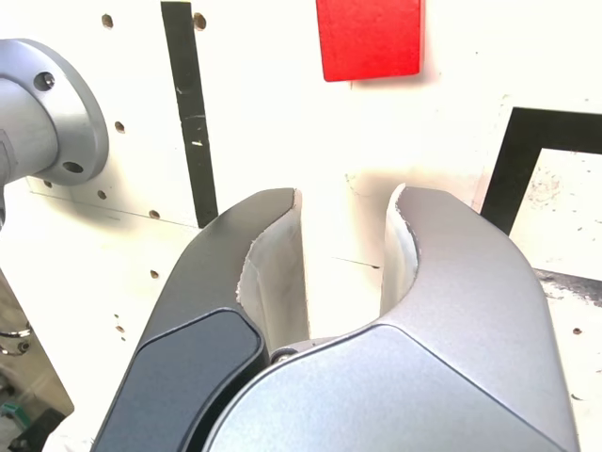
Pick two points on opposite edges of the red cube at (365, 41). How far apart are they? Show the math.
Actual size ≈ 4.1 cm
Edges: (320, 41), (423, 41)
Size in the image = 423 − 320 = 103 px
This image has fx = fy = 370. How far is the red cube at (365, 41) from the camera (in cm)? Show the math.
Distance = focal length × actual size / size in the image = 370 × 4.1 / 103 = 14.7 cm
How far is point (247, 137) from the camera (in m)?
0.230
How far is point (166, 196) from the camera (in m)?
0.278
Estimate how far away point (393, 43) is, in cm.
14.3
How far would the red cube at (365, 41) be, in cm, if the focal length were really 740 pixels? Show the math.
Distance = focal length × actual size / size in the image = 740 × 4.1 / 103 = 29.5 cm
